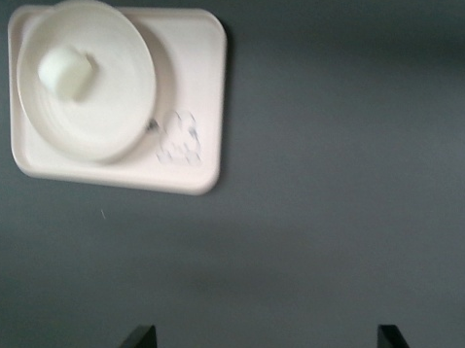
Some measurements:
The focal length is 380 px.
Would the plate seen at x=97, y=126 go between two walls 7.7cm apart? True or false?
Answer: false
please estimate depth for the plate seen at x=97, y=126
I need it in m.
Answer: 0.506m
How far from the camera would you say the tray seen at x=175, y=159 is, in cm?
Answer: 49.3cm
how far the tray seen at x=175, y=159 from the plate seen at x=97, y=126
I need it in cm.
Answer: 12.0cm
